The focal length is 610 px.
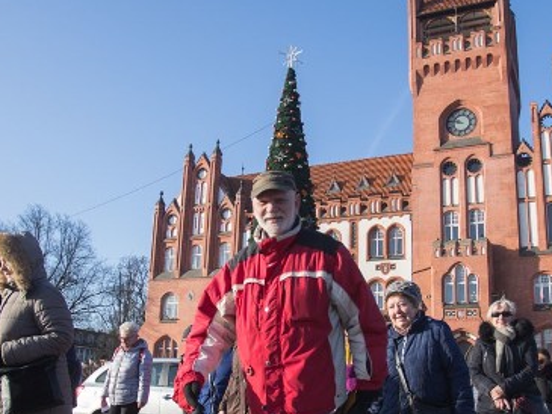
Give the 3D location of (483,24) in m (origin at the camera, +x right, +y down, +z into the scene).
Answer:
(13.63, -11.85, 39.43)

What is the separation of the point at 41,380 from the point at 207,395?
6.92ft

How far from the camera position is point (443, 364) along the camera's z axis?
13.4 feet

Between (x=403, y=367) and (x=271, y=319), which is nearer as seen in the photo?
(x=271, y=319)

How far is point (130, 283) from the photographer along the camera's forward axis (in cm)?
5805

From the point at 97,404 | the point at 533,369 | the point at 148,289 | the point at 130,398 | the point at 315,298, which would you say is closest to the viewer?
the point at 315,298

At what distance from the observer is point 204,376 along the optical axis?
3.33 meters

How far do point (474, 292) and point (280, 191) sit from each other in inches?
1227

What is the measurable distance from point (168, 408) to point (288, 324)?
8.75 m

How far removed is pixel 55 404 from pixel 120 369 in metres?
4.39

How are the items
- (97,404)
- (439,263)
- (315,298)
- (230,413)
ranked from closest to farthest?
(315,298) < (230,413) < (97,404) < (439,263)

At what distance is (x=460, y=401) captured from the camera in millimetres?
3971

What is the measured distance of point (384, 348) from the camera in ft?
10.0

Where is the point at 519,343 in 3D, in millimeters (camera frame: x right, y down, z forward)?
(2141, 1202, 5092)

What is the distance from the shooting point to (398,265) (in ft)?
124

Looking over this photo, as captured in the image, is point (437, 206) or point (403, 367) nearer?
point (403, 367)

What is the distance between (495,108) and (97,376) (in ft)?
101

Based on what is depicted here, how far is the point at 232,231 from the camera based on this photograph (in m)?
42.2

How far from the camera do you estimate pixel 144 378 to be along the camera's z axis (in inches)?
303

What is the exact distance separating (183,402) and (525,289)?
3193cm

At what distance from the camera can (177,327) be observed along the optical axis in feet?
135

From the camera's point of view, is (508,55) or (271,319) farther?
(508,55)

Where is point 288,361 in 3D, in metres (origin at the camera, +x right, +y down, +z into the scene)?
(0.06, 0.72, 2.78)
